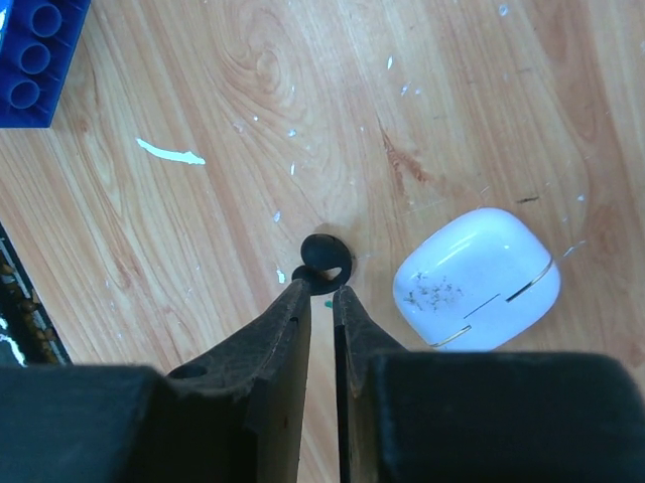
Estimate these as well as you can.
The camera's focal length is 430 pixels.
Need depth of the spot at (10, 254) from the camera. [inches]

Around 9.8in

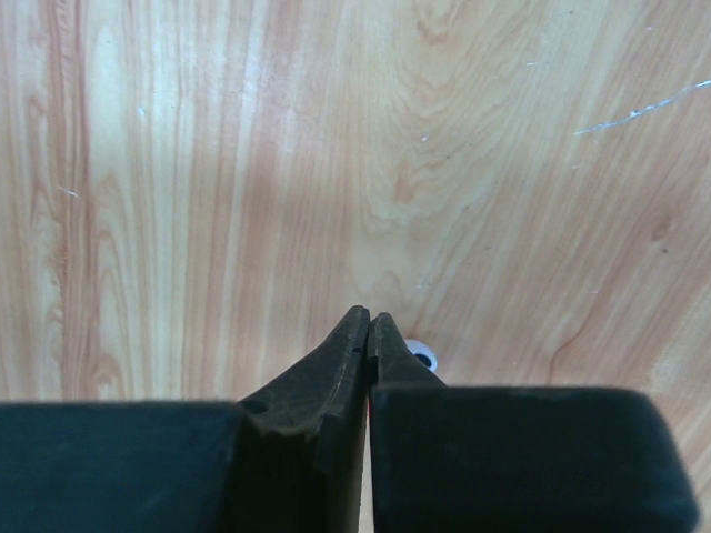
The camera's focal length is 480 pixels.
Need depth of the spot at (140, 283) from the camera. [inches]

Around 7.1in

